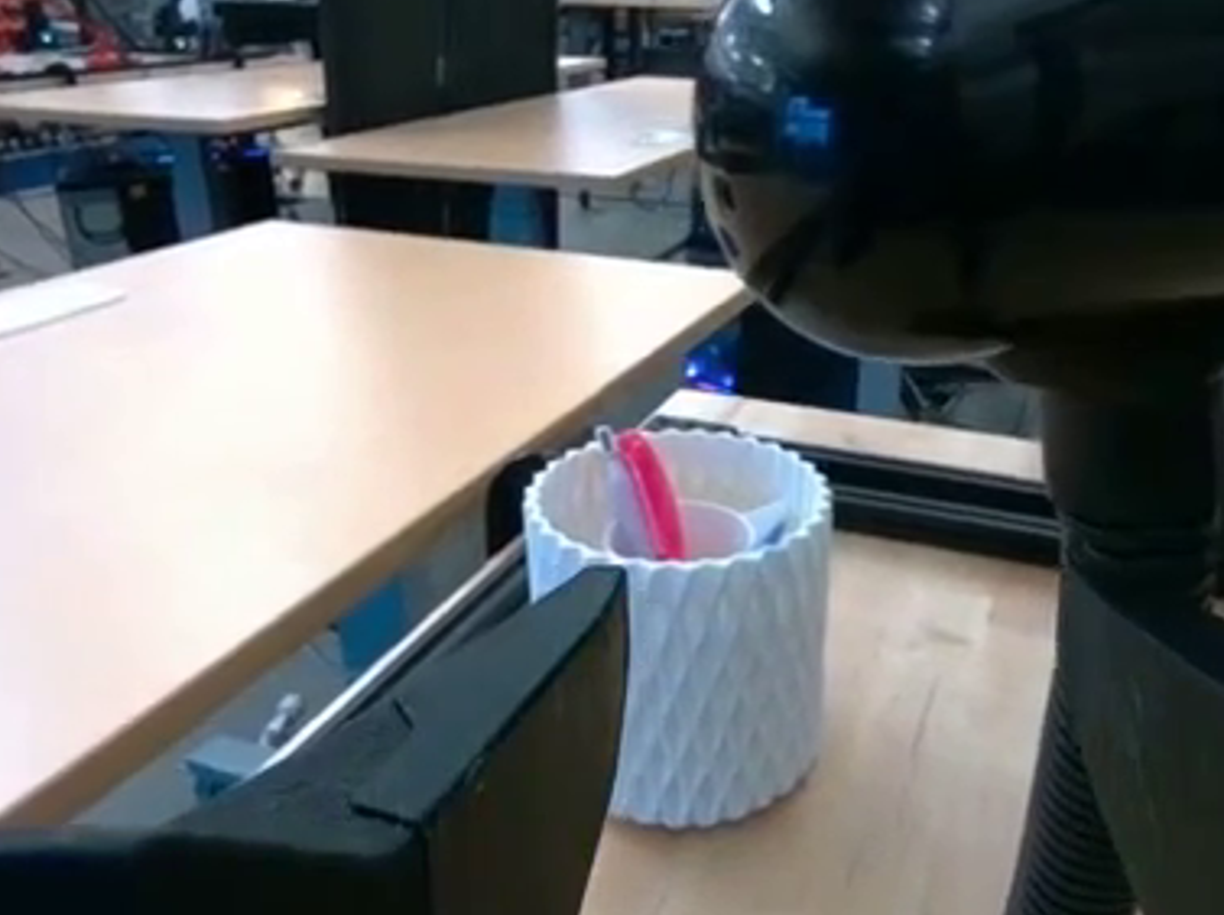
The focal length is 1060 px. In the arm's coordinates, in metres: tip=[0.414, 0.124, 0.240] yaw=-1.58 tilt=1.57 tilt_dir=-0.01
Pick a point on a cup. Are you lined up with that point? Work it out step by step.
Cup: pixel (686, 634)
Going straight down, the gripper lands at: (860, 613)
Error right in the image ≈ -0.036 m
Error up in the image ≈ 0.214 m
Image right, in the arm's axes = (cos(yaw), sin(yaw)) = (cos(-1.58), sin(-1.58)) = (-0.009, -1.000)
Image up, in the arm's axes = (-sin(yaw), cos(yaw)) = (1.000, -0.009)
Move = error right × image right + error up × image up = -0.036 × (-0.009, -1.000) + 0.214 × (1.000, -0.009) = (0.214, 0.034) m
Goal = tip + move = (0.414, 0.124) + (0.214, 0.034) = (0.628, 0.158) m
Distance to move = √(0.214² + 0.034²) = 0.217 m
Lined up (within 0.02 m)? 0.217 ≥ 0.02, so no
